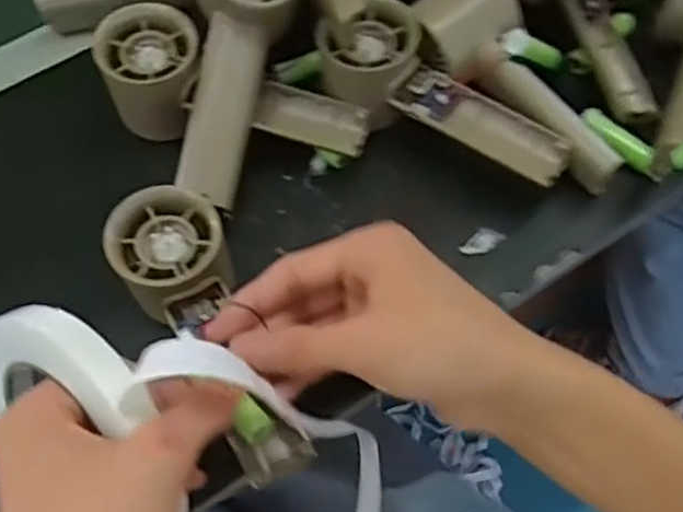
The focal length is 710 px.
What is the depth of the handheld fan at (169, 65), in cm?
42.7
